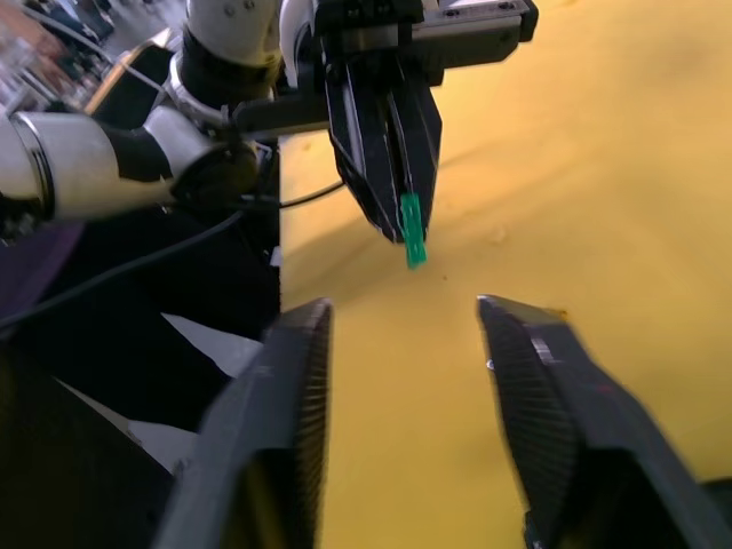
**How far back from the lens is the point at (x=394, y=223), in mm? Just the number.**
121

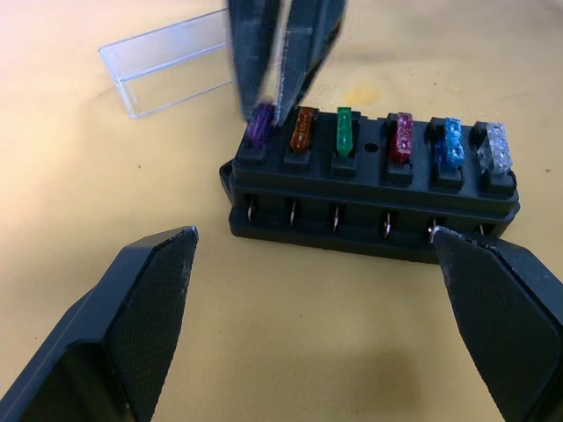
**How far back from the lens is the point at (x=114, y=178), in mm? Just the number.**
158

